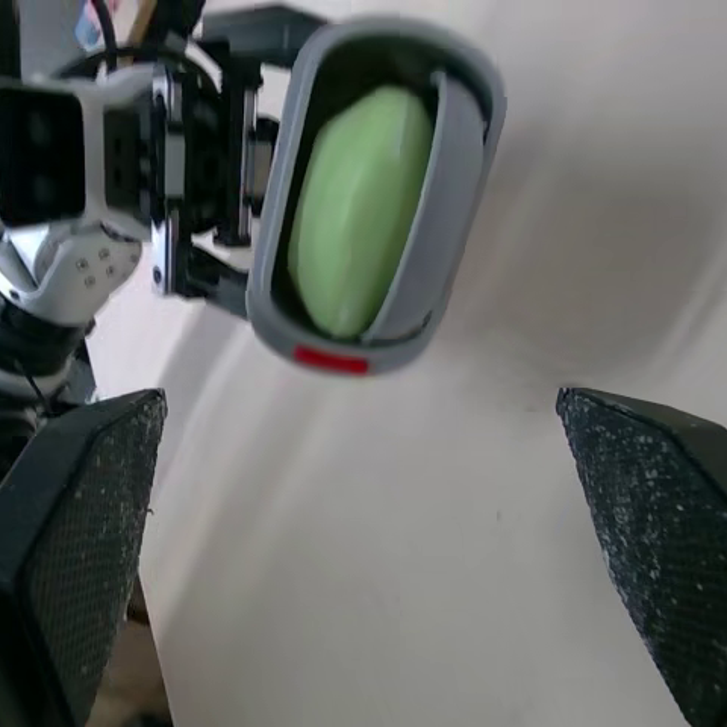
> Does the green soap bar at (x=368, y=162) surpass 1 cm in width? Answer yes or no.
yes
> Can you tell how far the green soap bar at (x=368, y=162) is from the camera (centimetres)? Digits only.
10.9
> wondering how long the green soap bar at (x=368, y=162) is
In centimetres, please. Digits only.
4.9
